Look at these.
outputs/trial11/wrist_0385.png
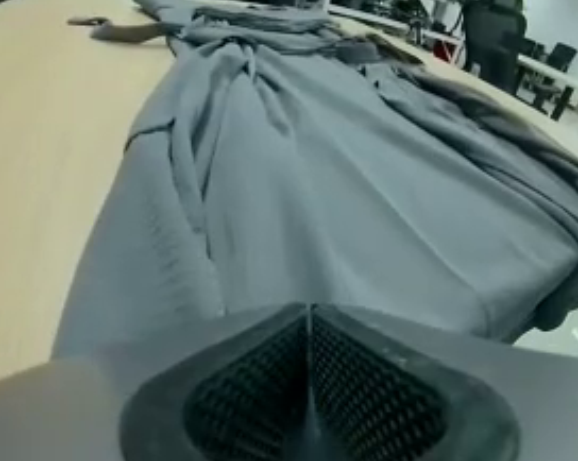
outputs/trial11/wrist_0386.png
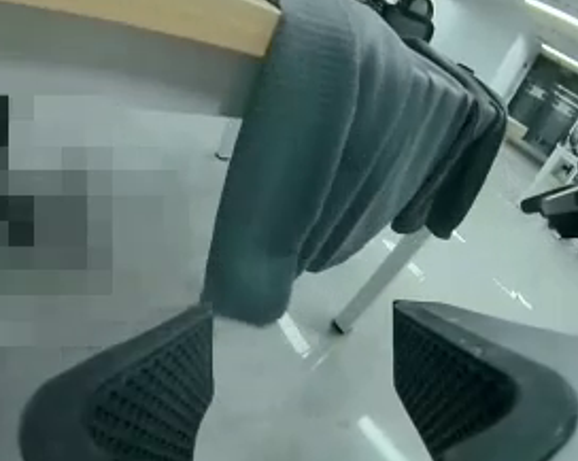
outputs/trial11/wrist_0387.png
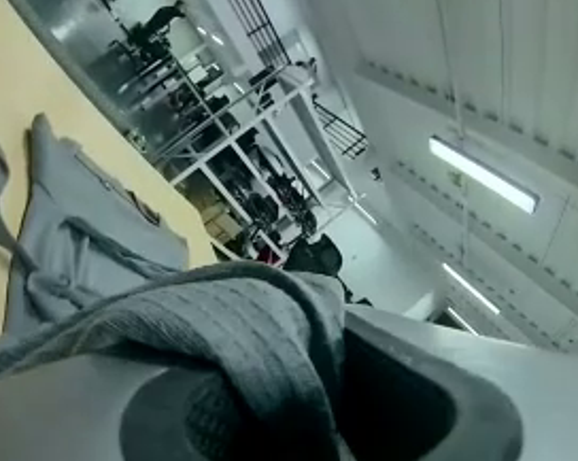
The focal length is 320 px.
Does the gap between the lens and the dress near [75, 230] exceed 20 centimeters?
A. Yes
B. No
A. Yes
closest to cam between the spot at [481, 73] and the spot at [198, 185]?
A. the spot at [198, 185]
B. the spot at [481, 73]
B. the spot at [481, 73]
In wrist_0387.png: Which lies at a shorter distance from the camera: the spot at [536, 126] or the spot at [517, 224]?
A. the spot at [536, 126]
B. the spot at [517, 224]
A. the spot at [536, 126]
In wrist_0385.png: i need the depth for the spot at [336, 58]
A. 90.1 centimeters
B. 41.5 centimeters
B. 41.5 centimeters
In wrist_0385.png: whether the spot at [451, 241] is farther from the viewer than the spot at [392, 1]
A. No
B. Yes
A. No
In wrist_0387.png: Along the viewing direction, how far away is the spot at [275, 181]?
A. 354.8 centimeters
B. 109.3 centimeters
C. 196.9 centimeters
A. 354.8 centimeters
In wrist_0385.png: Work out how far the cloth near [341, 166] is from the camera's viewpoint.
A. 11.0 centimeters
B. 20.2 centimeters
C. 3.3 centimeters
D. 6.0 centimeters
B. 20.2 centimeters
